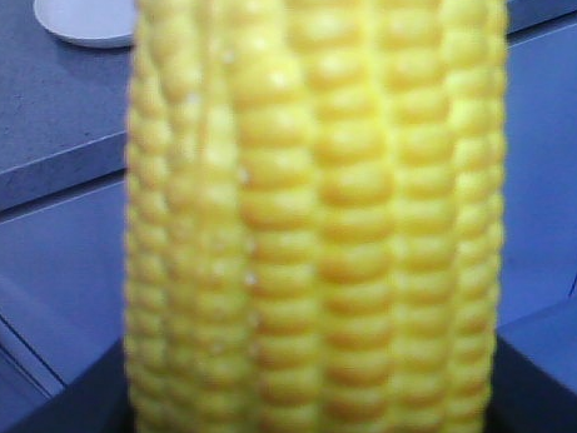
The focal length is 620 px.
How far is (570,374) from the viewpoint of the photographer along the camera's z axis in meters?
1.25

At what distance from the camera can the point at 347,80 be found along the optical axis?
0.236 feet

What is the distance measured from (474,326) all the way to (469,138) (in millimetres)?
25

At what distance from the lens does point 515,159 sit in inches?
32.21

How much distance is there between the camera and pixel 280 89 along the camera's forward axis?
2.83 inches

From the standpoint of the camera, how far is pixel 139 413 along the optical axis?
89 millimetres

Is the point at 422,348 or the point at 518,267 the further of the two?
the point at 518,267

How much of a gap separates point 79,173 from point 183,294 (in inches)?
20.71

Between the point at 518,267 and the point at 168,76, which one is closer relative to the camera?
the point at 168,76

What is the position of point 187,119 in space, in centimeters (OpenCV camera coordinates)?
(-1.2, -1.2, 7.6)

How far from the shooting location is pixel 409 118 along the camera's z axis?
0.07 meters

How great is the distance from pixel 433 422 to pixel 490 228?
0.087 ft

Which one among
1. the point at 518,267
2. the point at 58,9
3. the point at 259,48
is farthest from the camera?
the point at 518,267

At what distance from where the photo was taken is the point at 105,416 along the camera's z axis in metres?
0.08

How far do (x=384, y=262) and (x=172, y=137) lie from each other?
0.03m

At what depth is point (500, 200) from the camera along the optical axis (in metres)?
0.09

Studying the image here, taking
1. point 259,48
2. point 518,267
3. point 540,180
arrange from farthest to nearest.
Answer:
point 518,267 > point 540,180 > point 259,48

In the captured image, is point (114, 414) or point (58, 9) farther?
point (58, 9)

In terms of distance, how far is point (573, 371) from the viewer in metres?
1.25

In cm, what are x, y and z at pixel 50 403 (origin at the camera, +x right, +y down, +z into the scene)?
(-3.3, 2.6, 8.9)

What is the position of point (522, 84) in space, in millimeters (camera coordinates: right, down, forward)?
(274, -154, 712)

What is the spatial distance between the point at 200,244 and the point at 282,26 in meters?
0.03
